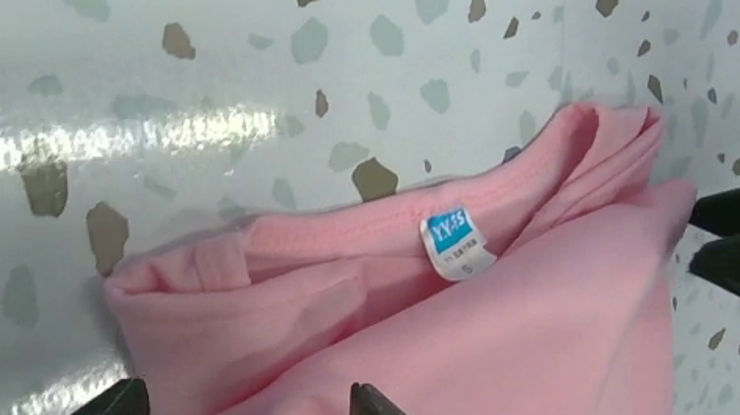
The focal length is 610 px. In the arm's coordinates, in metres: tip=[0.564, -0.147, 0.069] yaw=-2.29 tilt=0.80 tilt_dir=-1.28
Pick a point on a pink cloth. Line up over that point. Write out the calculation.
Pink cloth: at (533, 365)
Where the gripper would land: (197, 360)
Gap right in the image ≈ 0.122 m
Gap up in the image ≈ -0.015 m
Image right, in the arm's axes = (cos(yaw), sin(yaw)) = (cos(-2.29), sin(-2.29)) = (-0.659, -0.752)
Image up, in the arm's axes = (-sin(yaw), cos(yaw)) = (0.752, -0.659)
Move = gap right * image right + gap up * image up = 0.122 * (-0.659, -0.752) + (-0.015) * (0.752, -0.659) = (-0.092, -0.082) m
Target = tip + move = (0.564, -0.147) + (-0.092, -0.082) = (0.472, -0.229) m
Distance to move = sqrt((-0.092)^2 + (-0.082)^2) = 0.123 m
Lined up to begin with (within 0.02 m)? 0.123 >= 0.02, so no
